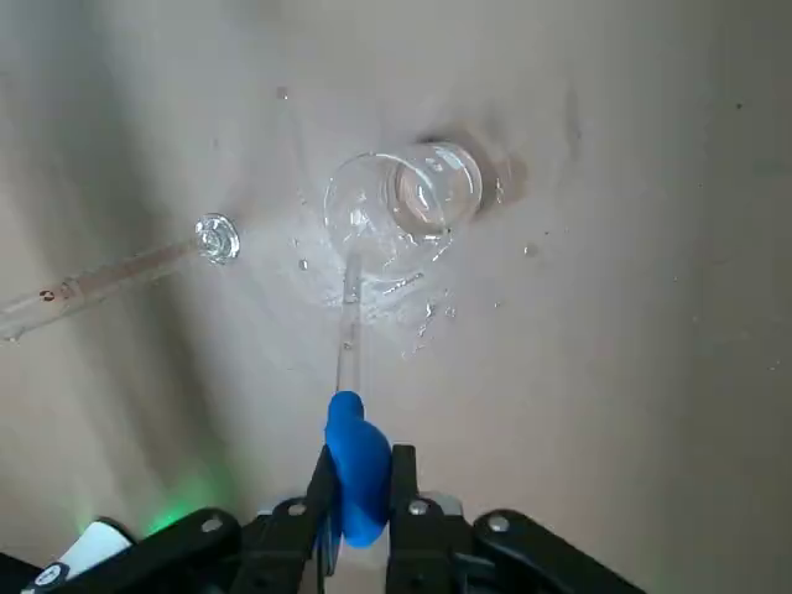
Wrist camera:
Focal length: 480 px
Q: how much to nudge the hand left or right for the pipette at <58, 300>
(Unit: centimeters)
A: Left by 27 cm.
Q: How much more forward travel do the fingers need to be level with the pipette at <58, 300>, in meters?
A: 0.23 m.
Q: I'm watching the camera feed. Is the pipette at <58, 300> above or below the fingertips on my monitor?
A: Above.
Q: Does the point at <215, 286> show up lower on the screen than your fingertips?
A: No.
